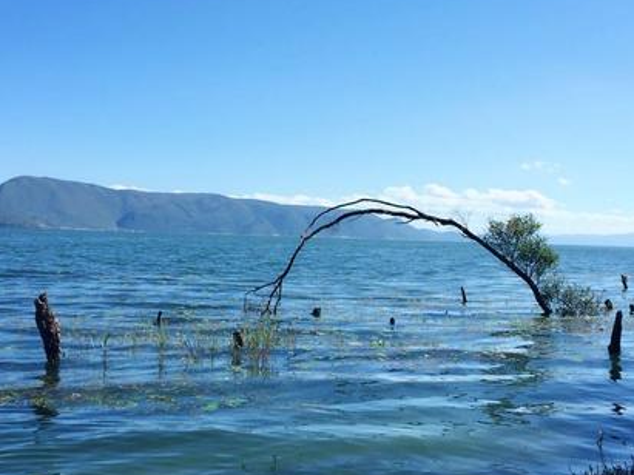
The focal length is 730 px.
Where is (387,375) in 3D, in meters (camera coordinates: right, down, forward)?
(2.27, 4.41, 23.13)

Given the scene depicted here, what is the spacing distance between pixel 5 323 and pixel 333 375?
61.2 ft

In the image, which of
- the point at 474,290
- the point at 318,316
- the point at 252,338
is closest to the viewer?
the point at 252,338

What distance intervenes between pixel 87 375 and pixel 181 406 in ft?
17.4

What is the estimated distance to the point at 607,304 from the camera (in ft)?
146

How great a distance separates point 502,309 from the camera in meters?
46.3

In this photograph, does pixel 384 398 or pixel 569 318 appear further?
pixel 569 318

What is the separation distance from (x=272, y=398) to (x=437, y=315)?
2440 centimetres

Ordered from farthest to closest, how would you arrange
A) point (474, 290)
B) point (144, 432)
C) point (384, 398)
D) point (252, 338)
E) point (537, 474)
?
point (474, 290) > point (252, 338) > point (384, 398) > point (144, 432) > point (537, 474)

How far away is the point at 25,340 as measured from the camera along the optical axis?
2902 centimetres

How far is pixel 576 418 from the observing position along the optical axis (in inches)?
683

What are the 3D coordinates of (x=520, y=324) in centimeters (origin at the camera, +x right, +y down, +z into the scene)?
(1056, 453, 3731)

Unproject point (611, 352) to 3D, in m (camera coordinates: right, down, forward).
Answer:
(11.21, 4.38, 27.26)

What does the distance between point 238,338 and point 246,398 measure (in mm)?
6687

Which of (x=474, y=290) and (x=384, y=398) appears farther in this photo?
(x=474, y=290)

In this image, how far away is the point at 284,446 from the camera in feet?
48.2

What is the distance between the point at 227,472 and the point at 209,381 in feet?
28.3

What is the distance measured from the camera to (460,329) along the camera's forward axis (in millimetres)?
35881

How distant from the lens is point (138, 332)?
3120 cm

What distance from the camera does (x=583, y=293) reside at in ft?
143

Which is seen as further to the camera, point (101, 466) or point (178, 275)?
point (178, 275)

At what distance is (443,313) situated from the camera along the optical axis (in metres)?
43.3

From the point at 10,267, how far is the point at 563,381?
64.9m
